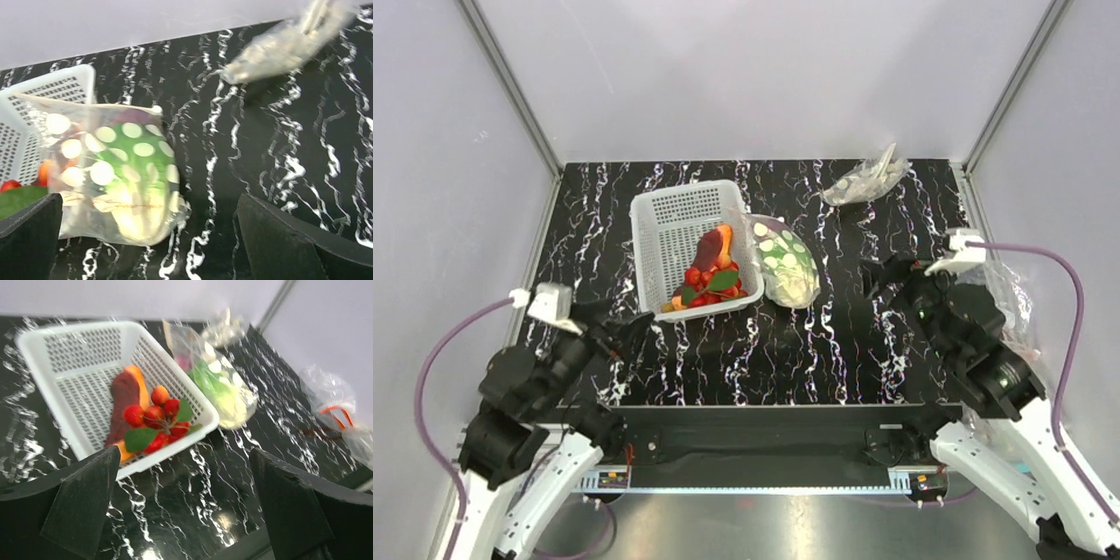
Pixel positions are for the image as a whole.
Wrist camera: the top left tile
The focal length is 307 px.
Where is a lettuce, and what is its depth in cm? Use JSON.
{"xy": [134, 197], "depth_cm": 38.8}
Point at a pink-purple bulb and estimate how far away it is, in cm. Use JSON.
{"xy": [130, 116], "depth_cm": 47.5}
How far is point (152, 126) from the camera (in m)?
0.49
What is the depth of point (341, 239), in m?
0.09
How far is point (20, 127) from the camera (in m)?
0.69
